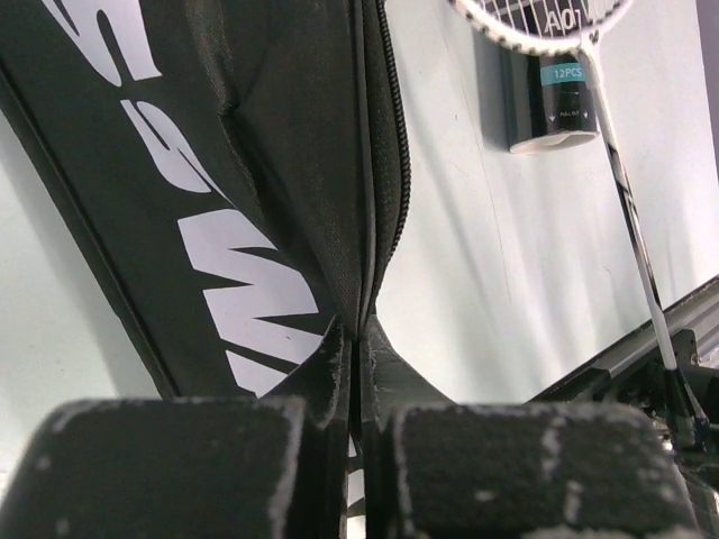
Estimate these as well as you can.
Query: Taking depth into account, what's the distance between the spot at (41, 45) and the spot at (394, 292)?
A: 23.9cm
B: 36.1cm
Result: A
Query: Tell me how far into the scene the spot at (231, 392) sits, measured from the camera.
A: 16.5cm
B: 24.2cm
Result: B
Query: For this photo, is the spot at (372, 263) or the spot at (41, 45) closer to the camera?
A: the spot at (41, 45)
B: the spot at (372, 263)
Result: B
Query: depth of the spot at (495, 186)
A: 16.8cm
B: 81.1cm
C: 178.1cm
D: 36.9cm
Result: D
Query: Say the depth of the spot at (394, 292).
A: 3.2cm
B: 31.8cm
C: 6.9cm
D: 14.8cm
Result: B
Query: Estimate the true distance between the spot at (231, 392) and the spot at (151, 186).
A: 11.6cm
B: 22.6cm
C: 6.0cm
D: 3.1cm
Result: A
